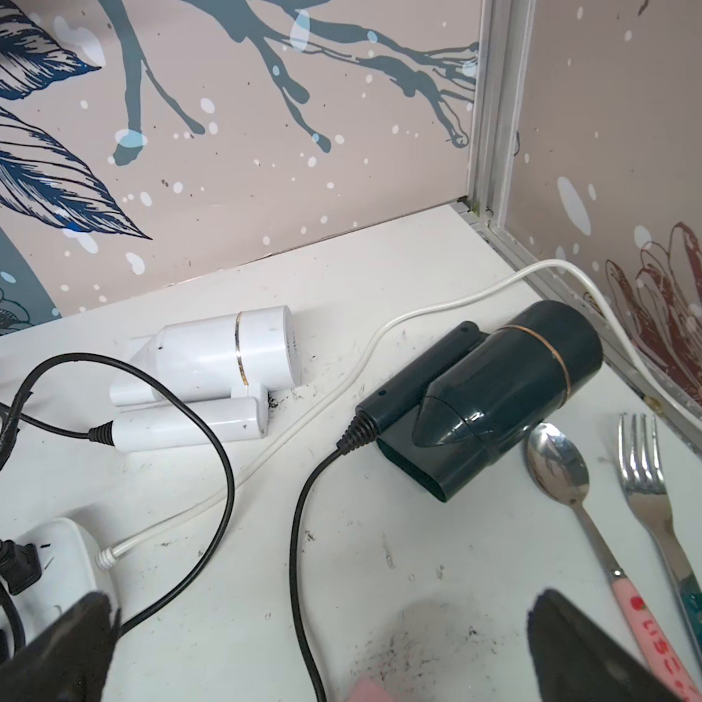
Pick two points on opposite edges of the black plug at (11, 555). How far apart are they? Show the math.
Physical size ≈ 3.3 cm
Endpoints: (0, 539), (31, 584)
Size in the image = √((31 - 0)² + (584 - 539)²) = 55 px
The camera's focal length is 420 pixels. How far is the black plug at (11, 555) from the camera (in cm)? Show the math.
Depth = focal length × physical size / size in the image = 420 × 3.3 / 55 = 25.2 cm
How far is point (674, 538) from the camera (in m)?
0.252
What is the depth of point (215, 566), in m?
0.287
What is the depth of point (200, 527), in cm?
30.9
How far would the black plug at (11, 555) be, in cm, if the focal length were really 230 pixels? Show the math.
Depth = focal length × physical size / size in the image = 230 × 3.3 / 55 = 13.8 cm
